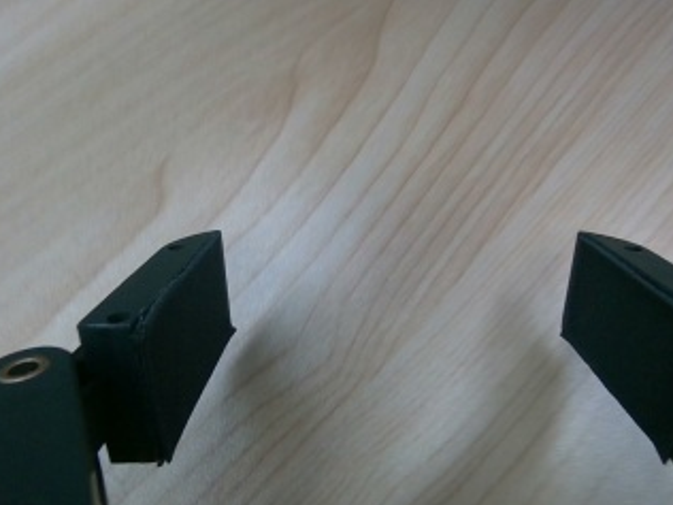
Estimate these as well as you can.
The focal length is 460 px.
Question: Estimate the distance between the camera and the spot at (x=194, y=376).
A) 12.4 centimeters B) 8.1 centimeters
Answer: B

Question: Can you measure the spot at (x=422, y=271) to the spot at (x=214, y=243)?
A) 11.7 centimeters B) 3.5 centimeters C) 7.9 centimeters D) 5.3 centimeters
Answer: D

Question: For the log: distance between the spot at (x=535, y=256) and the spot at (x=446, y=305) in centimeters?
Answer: 2.7 centimeters

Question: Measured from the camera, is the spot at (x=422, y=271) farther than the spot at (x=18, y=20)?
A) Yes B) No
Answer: B

